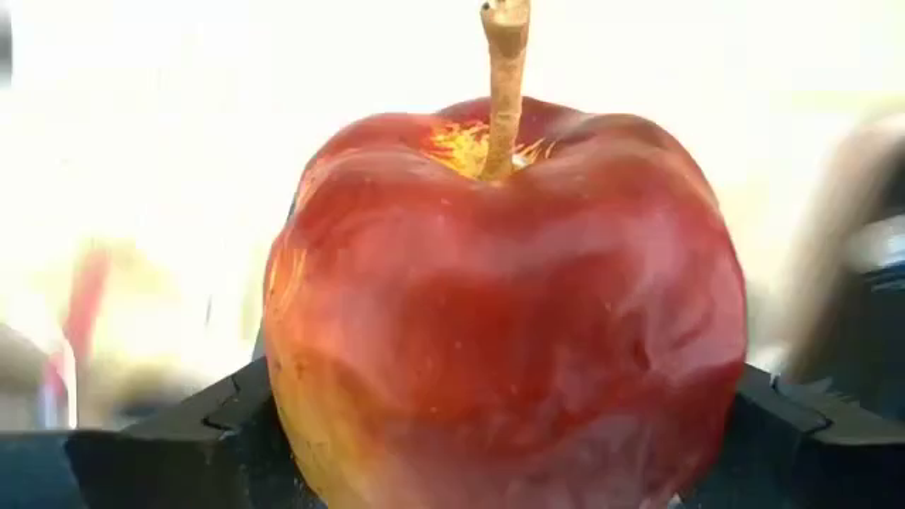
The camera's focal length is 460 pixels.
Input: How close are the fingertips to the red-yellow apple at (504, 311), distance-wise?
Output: approx 48 millimeters
